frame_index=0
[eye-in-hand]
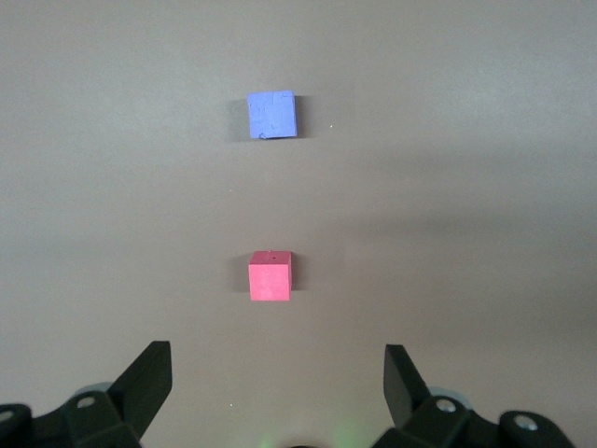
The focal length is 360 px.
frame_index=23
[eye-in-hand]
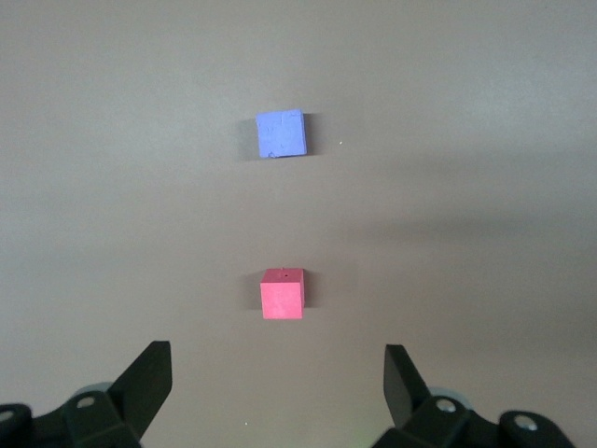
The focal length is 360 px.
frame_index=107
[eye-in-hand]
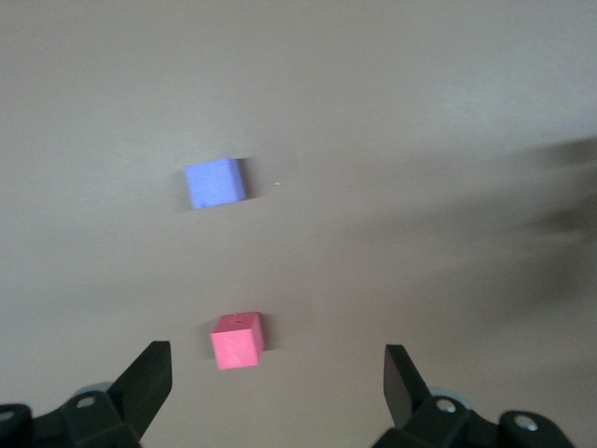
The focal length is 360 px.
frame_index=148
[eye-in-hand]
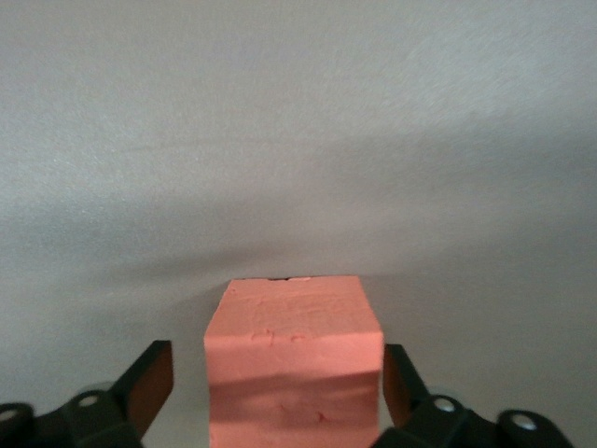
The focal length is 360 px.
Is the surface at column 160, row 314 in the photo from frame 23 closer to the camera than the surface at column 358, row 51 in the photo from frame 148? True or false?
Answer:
false
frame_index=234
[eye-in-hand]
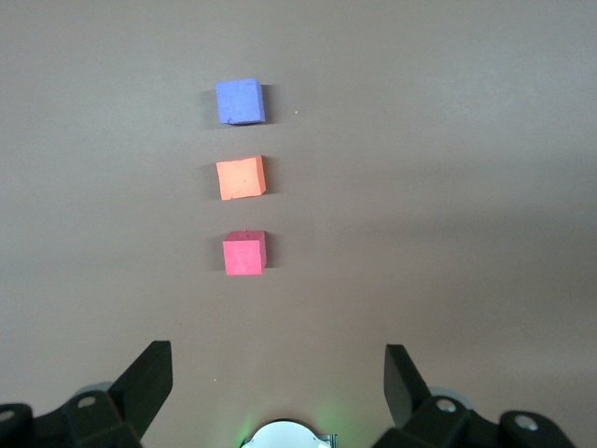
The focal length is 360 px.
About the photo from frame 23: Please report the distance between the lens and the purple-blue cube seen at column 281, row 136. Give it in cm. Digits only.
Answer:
48.6
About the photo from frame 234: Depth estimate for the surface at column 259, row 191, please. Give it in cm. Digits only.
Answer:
56.3
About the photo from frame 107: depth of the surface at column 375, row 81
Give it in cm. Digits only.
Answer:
51.0
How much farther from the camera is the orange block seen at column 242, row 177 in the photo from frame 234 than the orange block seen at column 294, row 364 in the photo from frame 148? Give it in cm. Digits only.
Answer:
43.9
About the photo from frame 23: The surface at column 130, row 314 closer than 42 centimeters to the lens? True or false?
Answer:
false
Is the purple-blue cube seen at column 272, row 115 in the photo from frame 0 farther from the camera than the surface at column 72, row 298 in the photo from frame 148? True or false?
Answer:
true
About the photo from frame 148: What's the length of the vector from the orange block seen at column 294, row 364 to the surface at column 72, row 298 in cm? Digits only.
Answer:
12.8
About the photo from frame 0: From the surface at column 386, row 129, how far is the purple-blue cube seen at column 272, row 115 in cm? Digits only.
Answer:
17.5
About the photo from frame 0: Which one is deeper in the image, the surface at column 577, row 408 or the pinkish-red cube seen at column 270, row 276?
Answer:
surface at column 577, row 408
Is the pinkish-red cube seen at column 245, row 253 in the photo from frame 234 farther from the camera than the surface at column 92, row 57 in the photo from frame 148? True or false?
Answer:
true
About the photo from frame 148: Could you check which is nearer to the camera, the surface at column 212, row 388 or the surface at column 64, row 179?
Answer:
surface at column 212, row 388
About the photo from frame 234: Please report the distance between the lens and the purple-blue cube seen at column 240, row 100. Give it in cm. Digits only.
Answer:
53.0
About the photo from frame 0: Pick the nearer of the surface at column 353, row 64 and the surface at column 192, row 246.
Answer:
surface at column 353, row 64
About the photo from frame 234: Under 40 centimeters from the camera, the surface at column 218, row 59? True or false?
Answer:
false
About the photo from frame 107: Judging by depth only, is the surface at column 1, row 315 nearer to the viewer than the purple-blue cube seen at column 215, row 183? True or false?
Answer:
false
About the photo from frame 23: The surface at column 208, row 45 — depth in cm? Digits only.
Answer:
52.1
